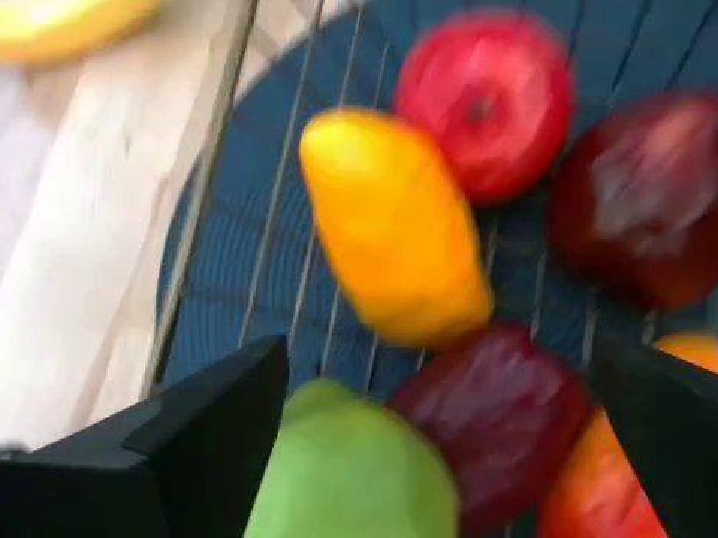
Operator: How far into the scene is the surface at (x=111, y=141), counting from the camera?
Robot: about 33.0 centimeters
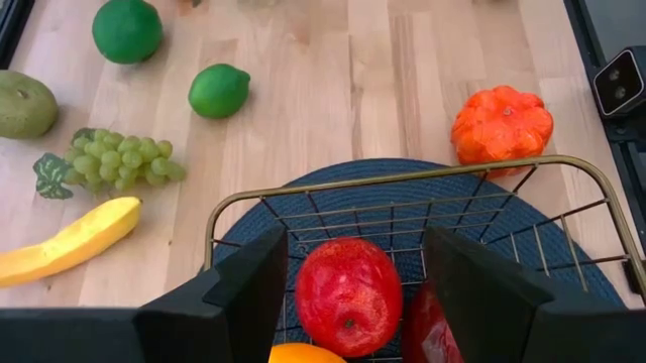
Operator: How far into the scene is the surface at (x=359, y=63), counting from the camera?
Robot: about 36.9 centimeters
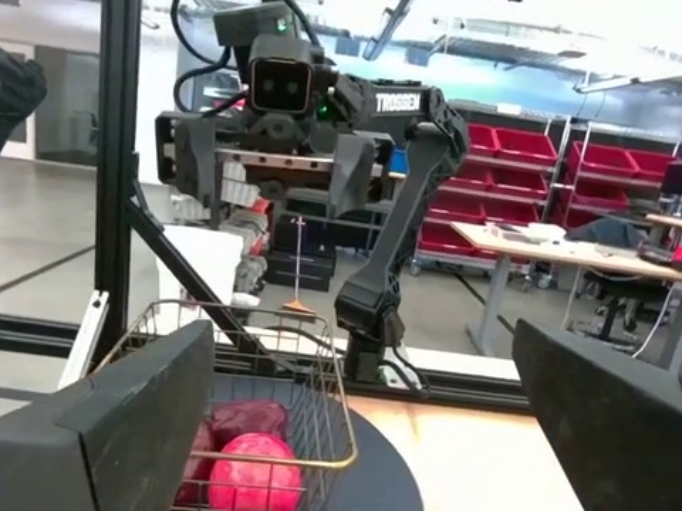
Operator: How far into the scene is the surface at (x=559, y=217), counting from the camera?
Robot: about 395.9 centimeters
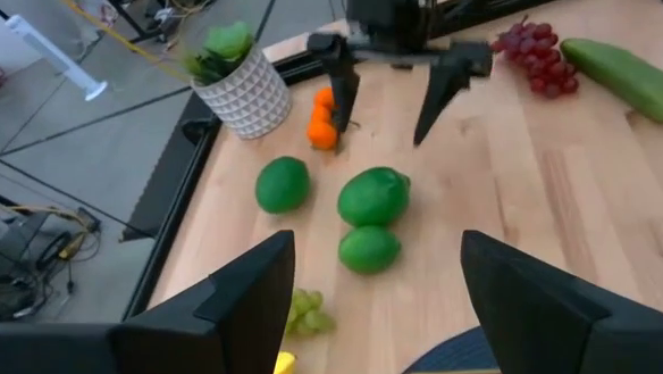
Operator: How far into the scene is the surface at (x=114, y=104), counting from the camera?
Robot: about 379.7 centimeters
